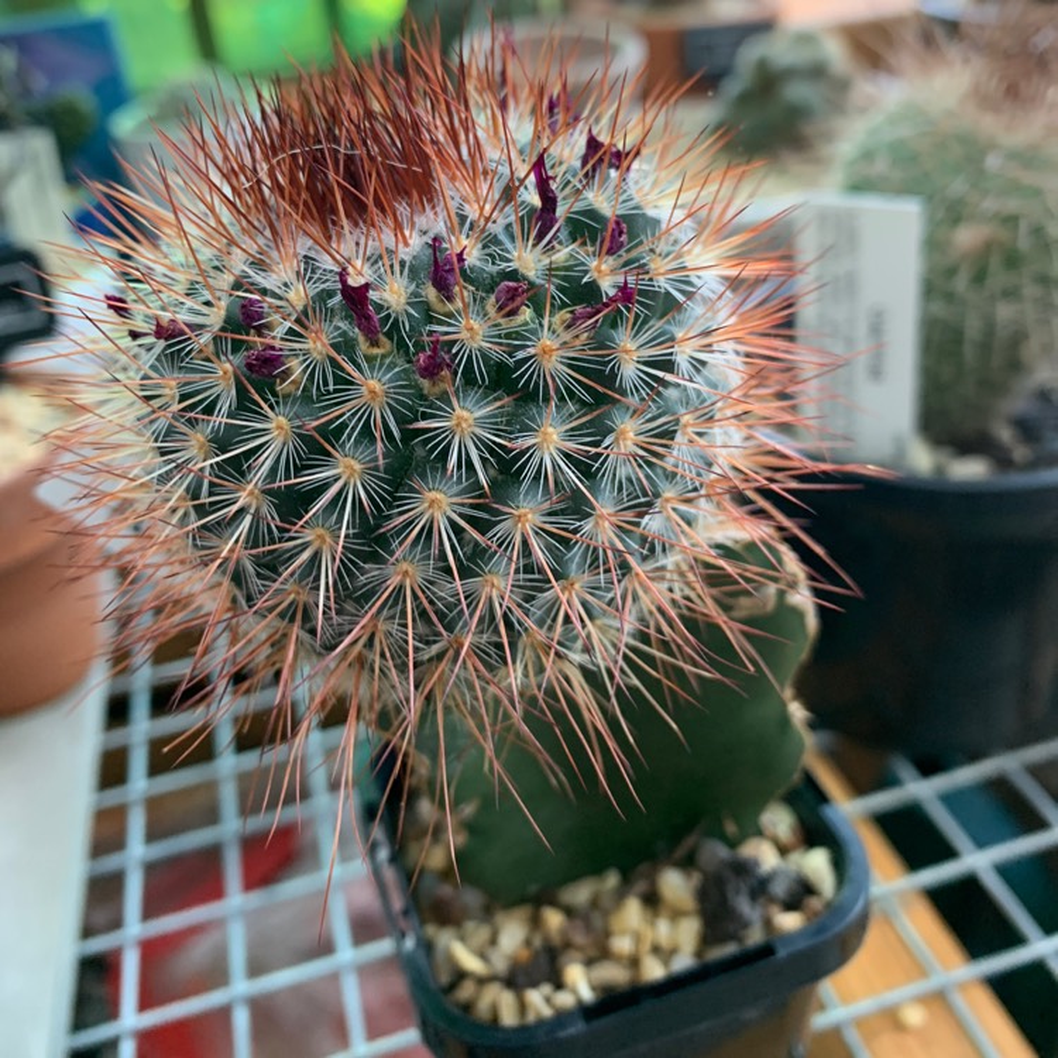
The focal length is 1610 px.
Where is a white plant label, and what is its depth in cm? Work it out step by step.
Position in the image: (861, 319)
Edge pixels: (852, 195), (875, 463)
Span in pixels = sqrt((875 - 852)^2 + (463 - 195)^2) = 269 px
True span: about 4.9 cm
Depth = focal length * true span / span in pixels = 1610 * 4.9 / 269 = 29.3 cm
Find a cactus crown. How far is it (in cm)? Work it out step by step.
Position in the image: (438, 397)
Edge pixels: (93, 301), (765, 504)
Span in pixels = sqrt((765 - 93)^2 + (504 - 301)^2) = 702 px
True span: about 8.8 cm
Depth = focal length * true span / span in pixels = 1610 * 8.8 / 702 = 20.2 cm
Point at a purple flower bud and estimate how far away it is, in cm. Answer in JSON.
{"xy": [360, 308], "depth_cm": 19.0}
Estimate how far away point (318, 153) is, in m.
0.202
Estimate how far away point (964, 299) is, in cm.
31.5
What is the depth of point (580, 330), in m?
0.194
